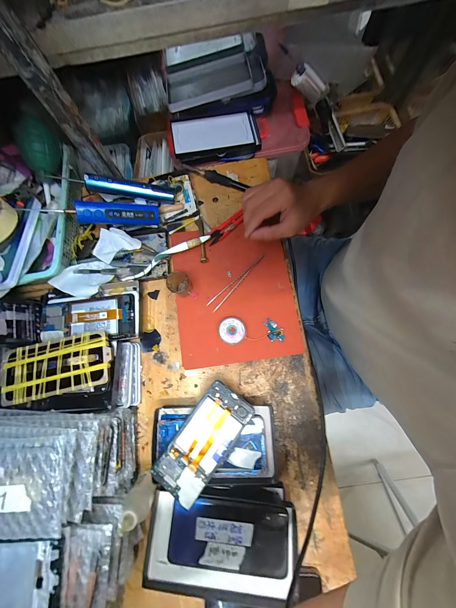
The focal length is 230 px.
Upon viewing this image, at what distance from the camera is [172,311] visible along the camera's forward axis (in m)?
0.41

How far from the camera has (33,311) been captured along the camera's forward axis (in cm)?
39.2

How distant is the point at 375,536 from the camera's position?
0.79 metres

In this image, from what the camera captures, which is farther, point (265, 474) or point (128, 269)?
point (128, 269)

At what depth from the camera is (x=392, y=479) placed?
888 mm

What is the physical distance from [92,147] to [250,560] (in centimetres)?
62.8

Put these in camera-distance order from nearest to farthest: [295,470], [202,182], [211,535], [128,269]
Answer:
[211,535] < [295,470] < [128,269] < [202,182]

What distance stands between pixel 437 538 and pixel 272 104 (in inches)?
26.80

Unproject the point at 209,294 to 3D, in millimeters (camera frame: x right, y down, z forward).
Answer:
(-32, -18, 414)

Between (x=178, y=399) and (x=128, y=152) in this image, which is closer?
(x=178, y=399)

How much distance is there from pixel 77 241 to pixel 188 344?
289 mm

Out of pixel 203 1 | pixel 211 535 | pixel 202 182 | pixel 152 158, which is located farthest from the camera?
pixel 152 158

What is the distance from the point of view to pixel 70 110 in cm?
31.9

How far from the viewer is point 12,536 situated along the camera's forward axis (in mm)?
231

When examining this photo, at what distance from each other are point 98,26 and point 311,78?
429mm

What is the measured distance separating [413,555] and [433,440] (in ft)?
0.30

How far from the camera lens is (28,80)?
28.1 cm

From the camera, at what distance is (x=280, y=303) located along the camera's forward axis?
403 mm

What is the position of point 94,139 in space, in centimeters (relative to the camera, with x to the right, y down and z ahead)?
(-21.5, -26.5, 37.4)

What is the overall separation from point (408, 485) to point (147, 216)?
4.096ft

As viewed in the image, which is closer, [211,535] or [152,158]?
[211,535]

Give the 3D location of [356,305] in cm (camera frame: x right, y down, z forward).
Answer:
(19.5, 0.2, 35.3)

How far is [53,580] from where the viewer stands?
226 millimetres
